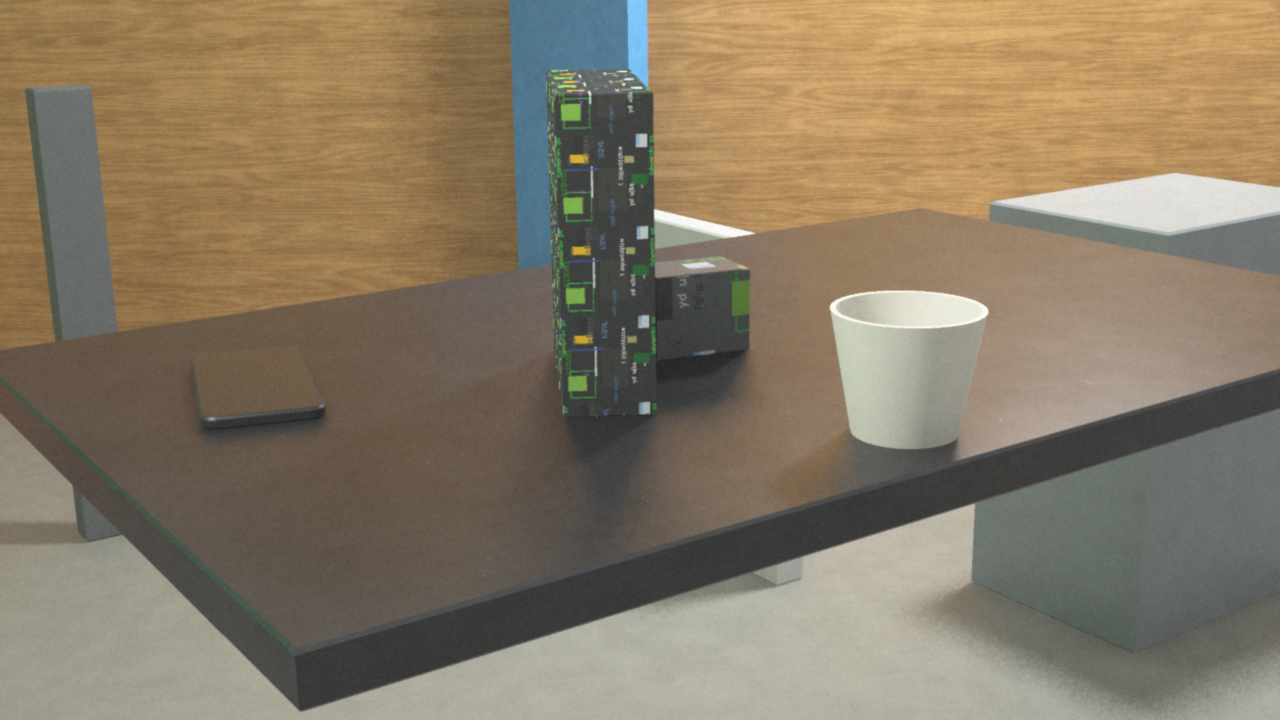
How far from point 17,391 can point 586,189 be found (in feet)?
1.378

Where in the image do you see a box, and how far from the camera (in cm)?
[701, 307], 108.7 cm

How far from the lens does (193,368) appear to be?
1.053 metres

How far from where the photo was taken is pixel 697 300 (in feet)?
3.557

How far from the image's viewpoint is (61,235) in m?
2.743

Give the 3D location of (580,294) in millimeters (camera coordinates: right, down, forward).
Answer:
(-36, -40, 939)

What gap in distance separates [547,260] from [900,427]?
2.983 metres

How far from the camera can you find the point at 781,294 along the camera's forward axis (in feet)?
4.183

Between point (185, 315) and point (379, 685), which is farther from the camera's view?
point (185, 315)

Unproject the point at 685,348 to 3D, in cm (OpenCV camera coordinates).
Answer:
(3.2, -0.8, 109.0)

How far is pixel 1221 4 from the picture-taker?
3.830 meters

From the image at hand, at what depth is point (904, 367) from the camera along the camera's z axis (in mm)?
873

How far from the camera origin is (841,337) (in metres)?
0.895

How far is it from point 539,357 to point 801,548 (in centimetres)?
33.8

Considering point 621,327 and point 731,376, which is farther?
point 731,376

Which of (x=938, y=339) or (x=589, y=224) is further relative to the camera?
(x=589, y=224)

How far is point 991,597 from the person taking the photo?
260.8 cm

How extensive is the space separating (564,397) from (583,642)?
1568mm
